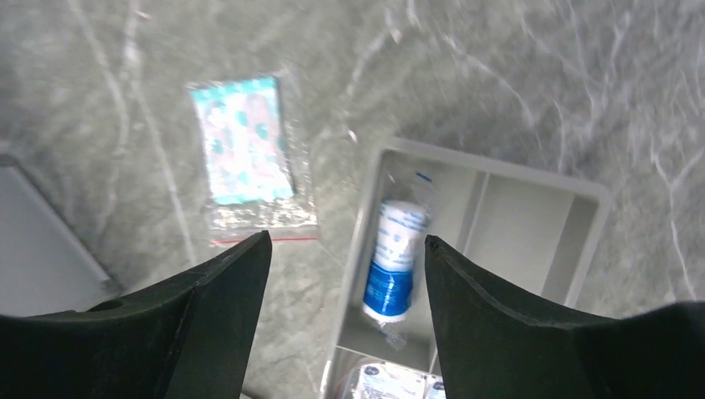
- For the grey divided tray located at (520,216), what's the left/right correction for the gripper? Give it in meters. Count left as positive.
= -0.117
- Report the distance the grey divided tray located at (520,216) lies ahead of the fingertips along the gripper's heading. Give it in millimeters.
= 70
